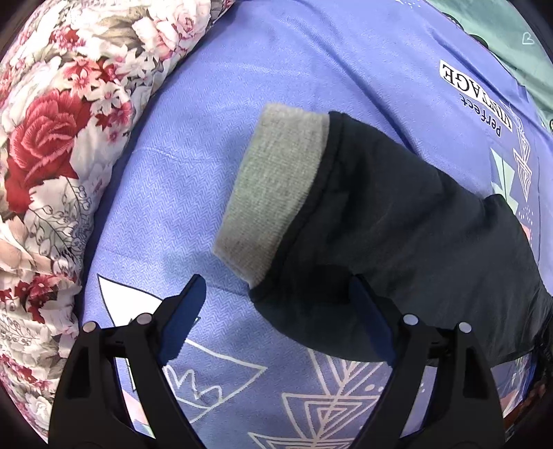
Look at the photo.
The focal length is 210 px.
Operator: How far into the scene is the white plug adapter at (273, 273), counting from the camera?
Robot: This photo doesn't show any white plug adapter.
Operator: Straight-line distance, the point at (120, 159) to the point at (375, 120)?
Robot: 0.229 meters
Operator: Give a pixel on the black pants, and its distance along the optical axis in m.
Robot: (397, 221), 0.109 meters
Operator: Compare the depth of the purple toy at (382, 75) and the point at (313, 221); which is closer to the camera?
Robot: I can't answer that: there isn't a purple toy in the photo.
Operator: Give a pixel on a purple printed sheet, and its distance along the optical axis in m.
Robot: (277, 62), 0.161 meters
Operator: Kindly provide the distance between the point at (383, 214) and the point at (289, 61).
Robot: 0.165 meters
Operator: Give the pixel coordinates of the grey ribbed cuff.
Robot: (273, 193)
